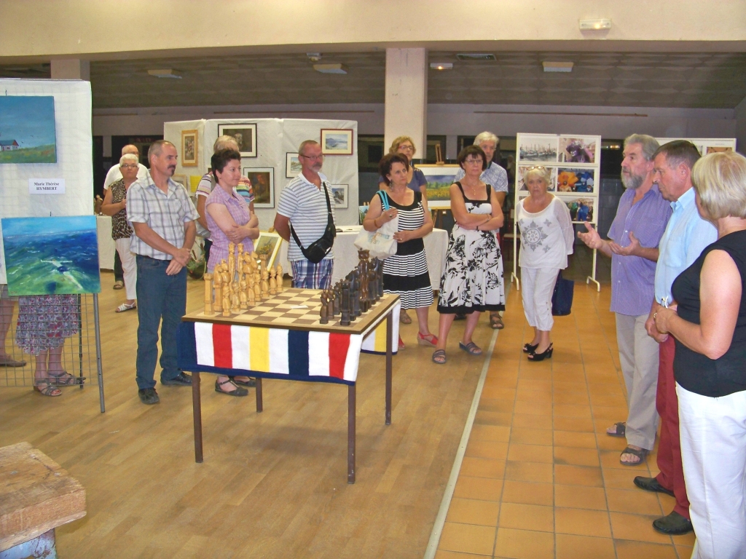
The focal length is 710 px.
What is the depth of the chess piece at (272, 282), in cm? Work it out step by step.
Edge pixels: (272, 267), (272, 295)
Actual span ≈ 15.9 cm
Span in pixels = 295 - 267 = 28 px
Depth = focal length * actual span / span in pixels = 710 * 15.9 / 28 = 403.2 cm
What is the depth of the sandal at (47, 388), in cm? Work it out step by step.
Edge pixels: (35, 381), (59, 395)
Actual span ≈ 18.9 cm
Span in pixels = sqrt((59 - 35)^2 + (395 - 381)^2) = 28 px
Depth = focal length * actual span / span in pixels = 710 * 18.9 / 28 = 479.2 cm
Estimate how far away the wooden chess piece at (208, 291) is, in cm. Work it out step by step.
Edge pixels: (208, 273), (209, 315)
Actual span ≈ 20.9 cm
Span in pixels = sqrt((209 - 208)^2 + (315 - 273)^2) = 42 px
Depth = focal length * actual span / span in pixels = 710 * 20.9 / 42 = 353.3 cm
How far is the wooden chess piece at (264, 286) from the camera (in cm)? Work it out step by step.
Edge pixels: (264, 270), (265, 298)
Actual span ≈ 15.7 cm
Span in pixels = sqrt((265 - 264)^2 + (298 - 270)^2) = 28 px
Depth = focal length * actual span / span in pixels = 710 * 15.7 / 28 = 398.1 cm
